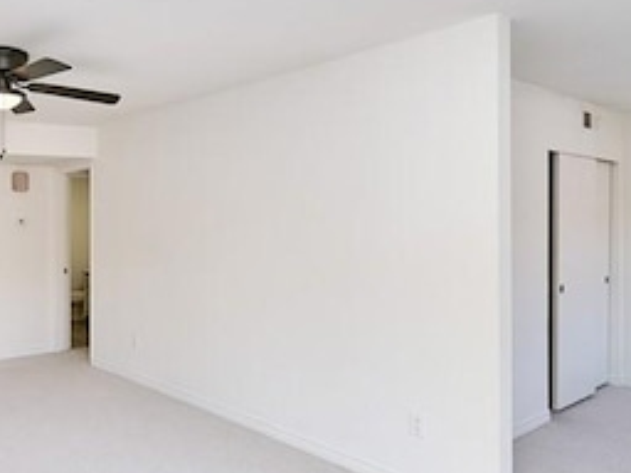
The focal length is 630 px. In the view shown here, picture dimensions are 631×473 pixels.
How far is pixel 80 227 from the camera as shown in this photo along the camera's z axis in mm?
8145

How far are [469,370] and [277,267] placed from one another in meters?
1.43

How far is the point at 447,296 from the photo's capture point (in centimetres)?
342

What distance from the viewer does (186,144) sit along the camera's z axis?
4.86m

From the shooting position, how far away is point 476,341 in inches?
130

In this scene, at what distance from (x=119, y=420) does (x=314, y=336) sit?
5.28ft

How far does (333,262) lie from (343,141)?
2.38ft

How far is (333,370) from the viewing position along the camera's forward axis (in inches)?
154

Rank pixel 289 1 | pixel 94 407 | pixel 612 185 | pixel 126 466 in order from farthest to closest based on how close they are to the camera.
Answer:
pixel 612 185
pixel 94 407
pixel 126 466
pixel 289 1

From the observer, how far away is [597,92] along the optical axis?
5.17 meters

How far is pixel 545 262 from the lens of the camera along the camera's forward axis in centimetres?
511

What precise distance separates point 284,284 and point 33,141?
2.88 metres

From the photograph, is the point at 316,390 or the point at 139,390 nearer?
the point at 316,390

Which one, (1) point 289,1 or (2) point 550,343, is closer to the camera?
(1) point 289,1

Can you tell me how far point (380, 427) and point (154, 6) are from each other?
8.35 ft

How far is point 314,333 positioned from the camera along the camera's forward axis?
401 centimetres

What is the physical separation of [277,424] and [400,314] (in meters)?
1.26

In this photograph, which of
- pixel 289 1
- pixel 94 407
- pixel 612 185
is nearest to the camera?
pixel 289 1

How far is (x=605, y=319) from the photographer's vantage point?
237 inches

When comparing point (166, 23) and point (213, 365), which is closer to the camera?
point (166, 23)

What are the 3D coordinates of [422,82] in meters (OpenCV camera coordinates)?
(0.52, -0.81, 3.47)

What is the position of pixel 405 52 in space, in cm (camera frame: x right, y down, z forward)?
(44, -99, 354)

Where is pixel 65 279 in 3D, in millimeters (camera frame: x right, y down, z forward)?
(-2836, 489, 6645)
